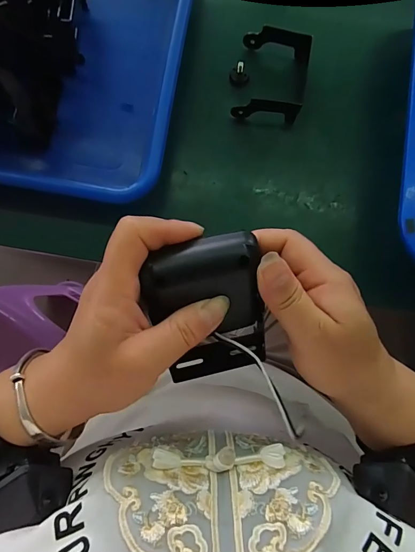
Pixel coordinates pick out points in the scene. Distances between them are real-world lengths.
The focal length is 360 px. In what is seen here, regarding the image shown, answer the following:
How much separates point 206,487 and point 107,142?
0.839ft

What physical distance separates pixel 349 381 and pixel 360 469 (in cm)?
6.5

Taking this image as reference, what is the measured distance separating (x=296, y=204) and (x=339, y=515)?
209mm

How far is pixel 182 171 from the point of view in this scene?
0.959 ft

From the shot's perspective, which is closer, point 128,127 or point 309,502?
point 309,502

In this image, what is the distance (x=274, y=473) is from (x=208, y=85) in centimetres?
29.8

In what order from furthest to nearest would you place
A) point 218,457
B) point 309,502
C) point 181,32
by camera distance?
point 181,32 → point 218,457 → point 309,502

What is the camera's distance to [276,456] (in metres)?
0.205

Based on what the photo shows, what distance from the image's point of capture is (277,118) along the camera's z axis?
11.73 inches

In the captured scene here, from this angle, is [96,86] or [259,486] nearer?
[259,486]

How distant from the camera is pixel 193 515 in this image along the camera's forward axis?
7.16 inches

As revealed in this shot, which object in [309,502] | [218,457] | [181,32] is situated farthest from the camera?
[181,32]

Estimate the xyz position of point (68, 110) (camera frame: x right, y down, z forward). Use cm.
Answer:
(-11.3, -13.5, 29.0)

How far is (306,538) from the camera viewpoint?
0.550 ft

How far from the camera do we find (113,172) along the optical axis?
284mm

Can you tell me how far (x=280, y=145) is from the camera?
0.295 metres

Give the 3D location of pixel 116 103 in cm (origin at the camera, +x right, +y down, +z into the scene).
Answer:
(-7.5, -14.2, 29.4)

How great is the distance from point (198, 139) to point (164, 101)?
41 millimetres

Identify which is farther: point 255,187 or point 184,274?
point 255,187

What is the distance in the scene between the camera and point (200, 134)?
0.979 feet

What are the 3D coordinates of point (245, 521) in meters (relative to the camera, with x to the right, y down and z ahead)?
(0.019, 0.126, 0.183)

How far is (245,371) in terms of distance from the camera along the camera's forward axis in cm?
35.9

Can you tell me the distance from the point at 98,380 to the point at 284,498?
11.5 centimetres
